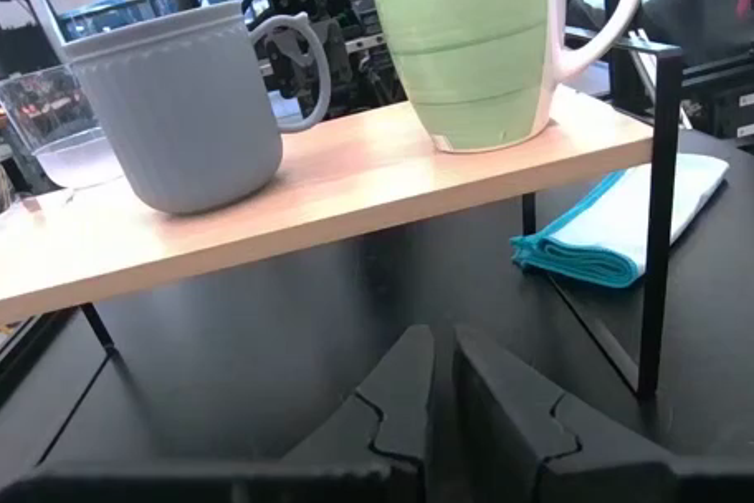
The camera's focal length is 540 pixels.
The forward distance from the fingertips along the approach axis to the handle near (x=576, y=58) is 172 mm.
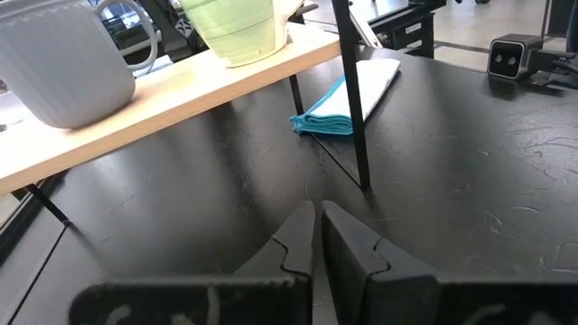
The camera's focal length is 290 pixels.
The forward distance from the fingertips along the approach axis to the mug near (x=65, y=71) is 128 mm.
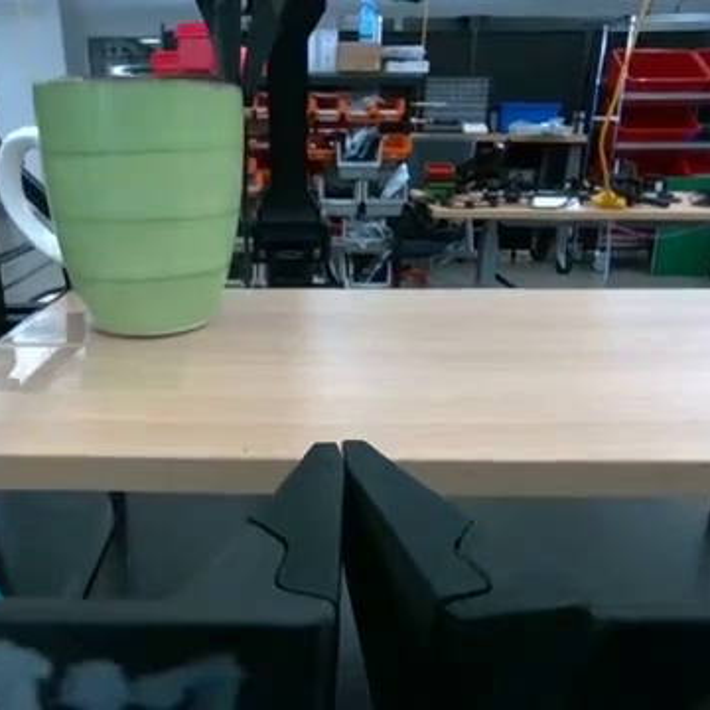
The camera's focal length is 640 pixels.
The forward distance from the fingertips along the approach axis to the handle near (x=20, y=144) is 226 mm.
